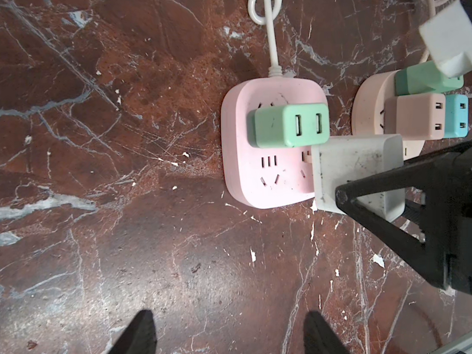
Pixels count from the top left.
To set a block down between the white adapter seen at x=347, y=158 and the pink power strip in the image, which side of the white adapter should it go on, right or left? left
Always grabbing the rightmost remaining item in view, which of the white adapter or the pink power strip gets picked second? the pink power strip
